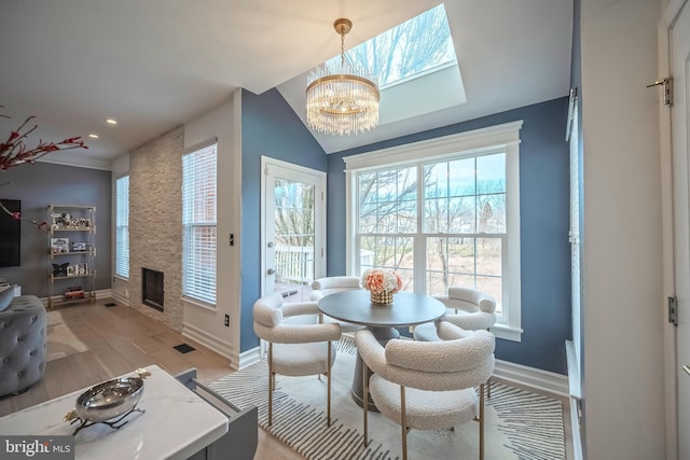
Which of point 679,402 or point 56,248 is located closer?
point 679,402

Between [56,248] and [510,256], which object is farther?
[56,248]

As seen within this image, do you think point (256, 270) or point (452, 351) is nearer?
point (452, 351)

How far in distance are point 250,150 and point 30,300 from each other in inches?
101

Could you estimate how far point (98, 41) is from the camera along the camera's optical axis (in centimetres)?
204

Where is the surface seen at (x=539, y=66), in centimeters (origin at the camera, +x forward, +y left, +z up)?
(212, -151, 127)

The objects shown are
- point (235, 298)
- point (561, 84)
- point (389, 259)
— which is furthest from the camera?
point (389, 259)

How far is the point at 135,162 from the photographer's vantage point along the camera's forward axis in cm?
449

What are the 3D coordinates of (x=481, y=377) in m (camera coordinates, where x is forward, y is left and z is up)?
(1.31, -0.65, -0.71)

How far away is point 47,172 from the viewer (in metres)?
4.74

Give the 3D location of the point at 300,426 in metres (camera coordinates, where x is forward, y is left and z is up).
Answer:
(1.86, 0.30, -1.33)

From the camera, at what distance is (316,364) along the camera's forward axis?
1842 millimetres

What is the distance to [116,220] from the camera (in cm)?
524

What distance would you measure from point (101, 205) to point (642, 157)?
727 cm

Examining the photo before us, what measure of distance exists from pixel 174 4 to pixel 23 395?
321 centimetres

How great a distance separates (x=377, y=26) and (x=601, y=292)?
207cm

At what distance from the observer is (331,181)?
3.75 meters

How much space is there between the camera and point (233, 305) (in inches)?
109

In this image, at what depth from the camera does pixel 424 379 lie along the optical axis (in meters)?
1.26

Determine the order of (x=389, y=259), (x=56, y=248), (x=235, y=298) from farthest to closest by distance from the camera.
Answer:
(x=56, y=248)
(x=389, y=259)
(x=235, y=298)

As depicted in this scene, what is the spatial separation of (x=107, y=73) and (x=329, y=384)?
3.24 m

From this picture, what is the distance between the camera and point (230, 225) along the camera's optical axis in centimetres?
285

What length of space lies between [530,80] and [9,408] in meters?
4.79
